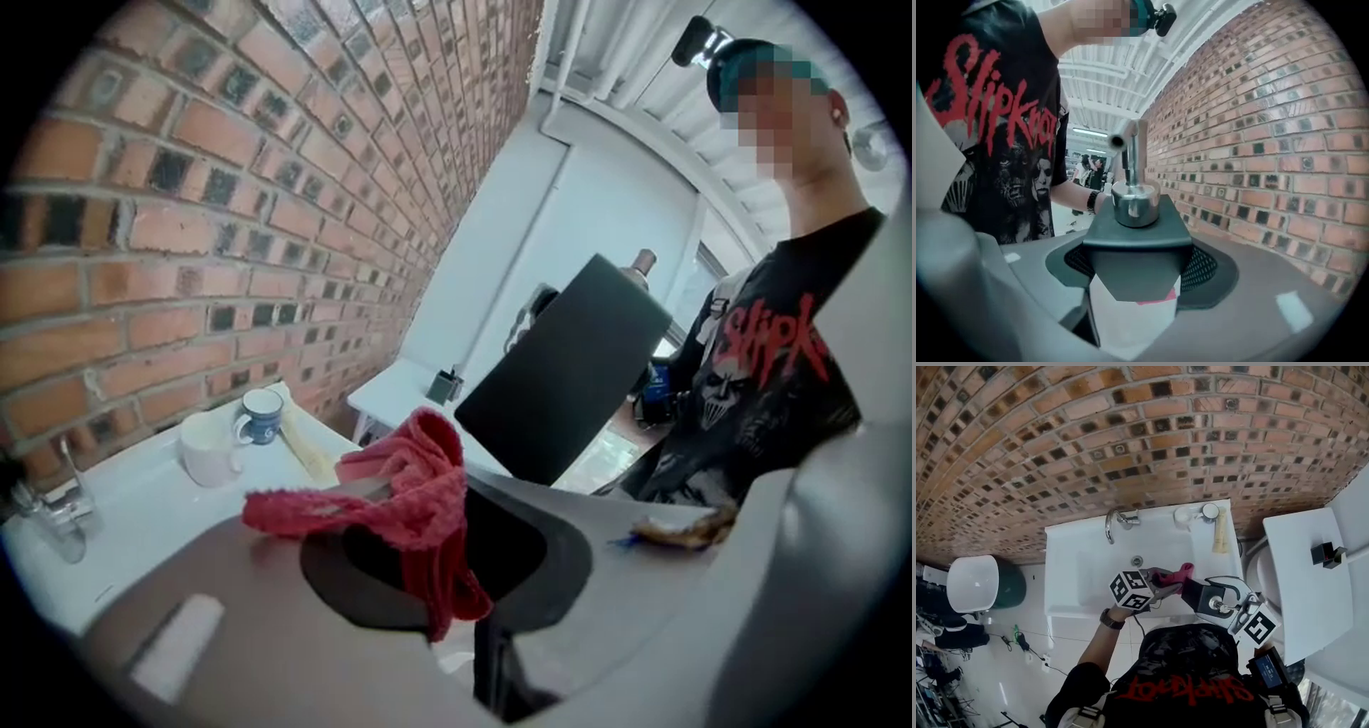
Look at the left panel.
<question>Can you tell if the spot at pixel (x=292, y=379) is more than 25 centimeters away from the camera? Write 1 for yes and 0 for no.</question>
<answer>1</answer>
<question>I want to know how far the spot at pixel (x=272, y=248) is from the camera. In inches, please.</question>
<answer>Estimated at 10.4 inches.</answer>
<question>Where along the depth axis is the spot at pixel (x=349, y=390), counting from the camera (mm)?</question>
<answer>Its depth is about 865 millimeters.</answer>
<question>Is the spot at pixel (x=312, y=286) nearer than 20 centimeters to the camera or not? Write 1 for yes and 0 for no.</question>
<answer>0</answer>
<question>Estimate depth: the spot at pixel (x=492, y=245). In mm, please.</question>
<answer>The spot at pixel (x=492, y=245) sits about 1085 millimeters away.</answer>
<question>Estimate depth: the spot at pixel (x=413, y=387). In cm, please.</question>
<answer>Estimated at 94.0 centimeters.</answer>
